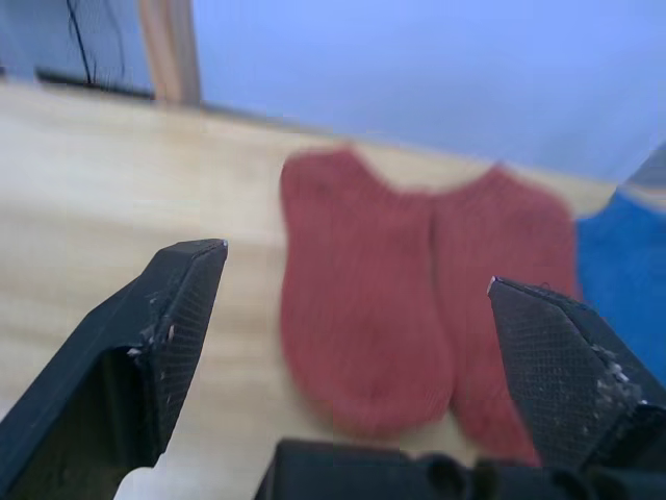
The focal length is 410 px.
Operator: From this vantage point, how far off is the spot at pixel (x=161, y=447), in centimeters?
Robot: 7.0
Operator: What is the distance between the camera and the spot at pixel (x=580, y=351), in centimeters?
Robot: 7.0
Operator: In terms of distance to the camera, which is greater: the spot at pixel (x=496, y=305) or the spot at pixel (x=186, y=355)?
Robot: spot at pixel (x=496, y=305)
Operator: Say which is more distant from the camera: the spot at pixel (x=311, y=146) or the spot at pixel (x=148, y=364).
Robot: spot at pixel (x=311, y=146)
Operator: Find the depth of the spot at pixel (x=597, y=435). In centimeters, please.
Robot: 6.5
